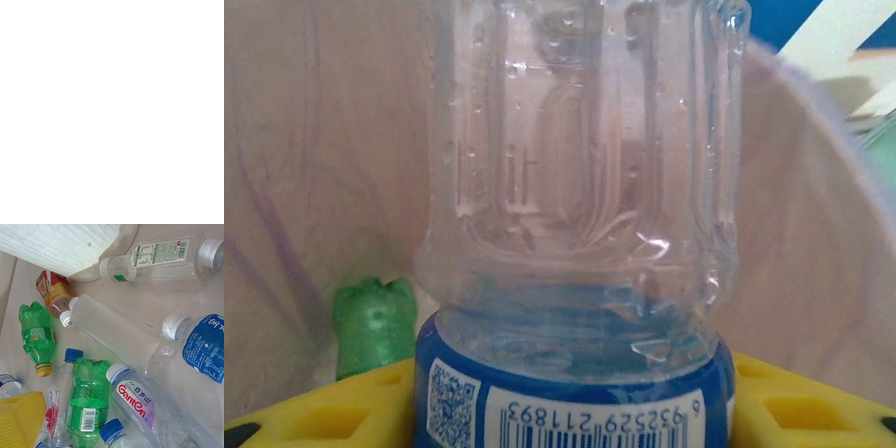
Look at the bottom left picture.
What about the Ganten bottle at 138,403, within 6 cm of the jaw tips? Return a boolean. false
